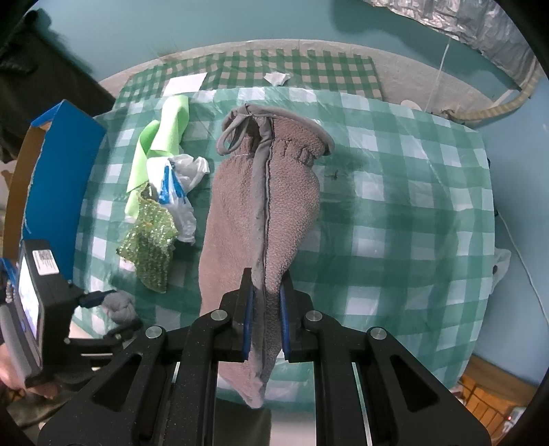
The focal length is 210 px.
[request] depth from camera for the white plastic bag at (178, 185)
In millimetres, please.
[reply] 193 millimetres
[request] please estimate depth for the table at (412, 206)
In millimetres, please.
[reply] 194 millimetres
[request] From where the camera stands, is the brown-grey fleece mitt at (264, 206) or point (228, 316) closer?
[reply] point (228, 316)
[request] Could you estimate how much farther point (356, 112) is from the camera than point (115, 341)? In millimetres, please.
[reply] 69 millimetres
[request] How far into the scene is point (187, 290), counting from the camera? In millimetres, please.
[reply] 213 millimetres
[request] checking depth order, point (243, 179) or point (299, 383) nearer the camera?
[reply] point (243, 179)
[request] distance from camera to point (263, 59)? In millimetres, please.
[reply] 628 millimetres
